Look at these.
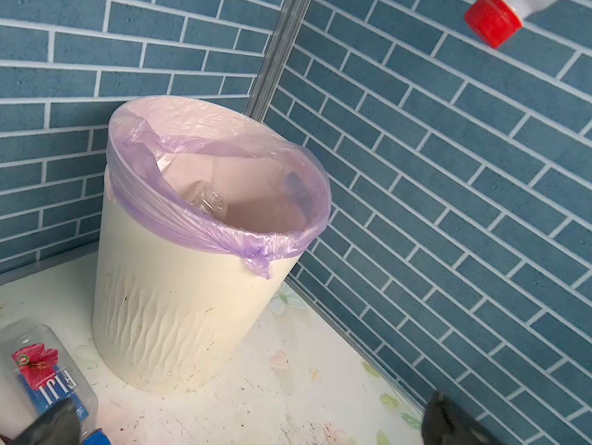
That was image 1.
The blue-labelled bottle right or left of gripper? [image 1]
left
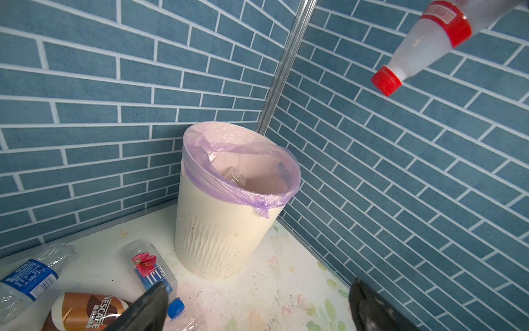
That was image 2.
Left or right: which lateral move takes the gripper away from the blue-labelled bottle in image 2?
right
